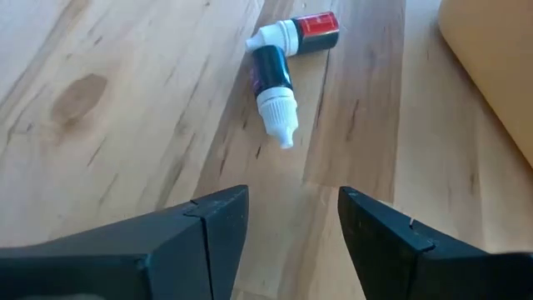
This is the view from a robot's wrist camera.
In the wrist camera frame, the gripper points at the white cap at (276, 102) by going up.
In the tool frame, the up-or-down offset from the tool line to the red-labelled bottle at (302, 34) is 6.3 cm up.
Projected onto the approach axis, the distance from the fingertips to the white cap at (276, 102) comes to 2.3 cm.
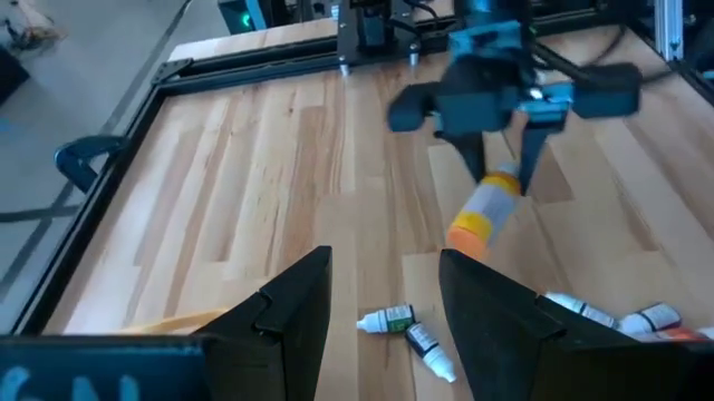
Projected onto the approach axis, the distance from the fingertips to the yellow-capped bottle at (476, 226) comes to 15.6 cm.
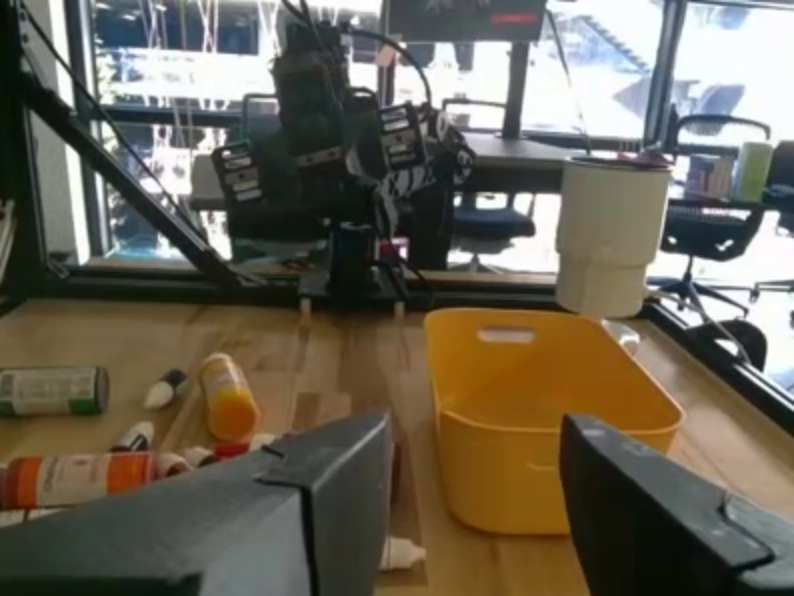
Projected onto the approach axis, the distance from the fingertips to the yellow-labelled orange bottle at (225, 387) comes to 32.6 cm.
